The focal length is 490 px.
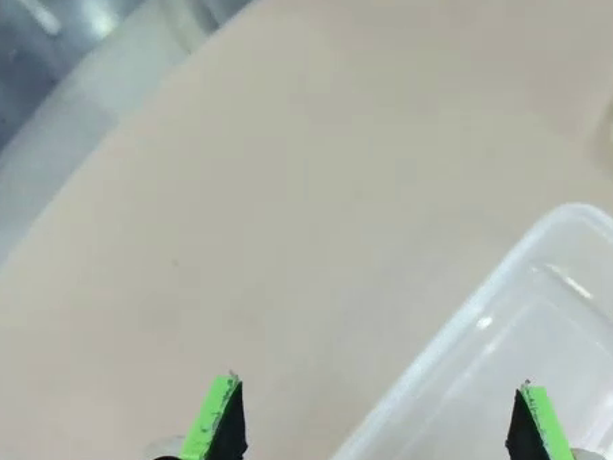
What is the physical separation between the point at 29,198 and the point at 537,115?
1542mm

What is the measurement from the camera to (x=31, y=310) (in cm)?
46.8

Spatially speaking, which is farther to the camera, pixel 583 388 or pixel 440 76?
pixel 440 76

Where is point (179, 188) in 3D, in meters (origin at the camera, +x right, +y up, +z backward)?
(-0.127, 0.042, -0.479)

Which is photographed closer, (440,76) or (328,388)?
(328,388)

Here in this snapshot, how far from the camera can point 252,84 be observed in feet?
1.65

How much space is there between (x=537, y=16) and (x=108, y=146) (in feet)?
1.64

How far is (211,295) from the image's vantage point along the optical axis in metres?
0.44

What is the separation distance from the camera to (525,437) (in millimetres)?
111

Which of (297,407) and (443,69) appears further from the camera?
(443,69)

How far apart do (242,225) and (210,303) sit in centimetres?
7.9

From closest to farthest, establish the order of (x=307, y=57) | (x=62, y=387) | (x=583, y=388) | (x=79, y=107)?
(x=583, y=388) < (x=62, y=387) < (x=307, y=57) < (x=79, y=107)

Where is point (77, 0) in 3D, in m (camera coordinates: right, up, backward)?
(-0.915, 0.916, -1.660)

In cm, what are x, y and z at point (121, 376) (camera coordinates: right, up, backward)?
(-18.0, -13.6, -43.3)

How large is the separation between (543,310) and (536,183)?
122 millimetres

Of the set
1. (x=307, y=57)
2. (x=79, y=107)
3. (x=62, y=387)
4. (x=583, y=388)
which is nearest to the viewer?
(x=583, y=388)

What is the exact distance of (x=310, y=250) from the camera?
442mm

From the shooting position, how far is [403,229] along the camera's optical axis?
0.43 meters

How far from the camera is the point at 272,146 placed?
1.565 feet

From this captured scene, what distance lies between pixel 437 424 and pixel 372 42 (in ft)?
1.26

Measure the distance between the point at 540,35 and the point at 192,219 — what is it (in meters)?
0.42

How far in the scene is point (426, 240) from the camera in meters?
0.43

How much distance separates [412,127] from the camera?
0.46 metres
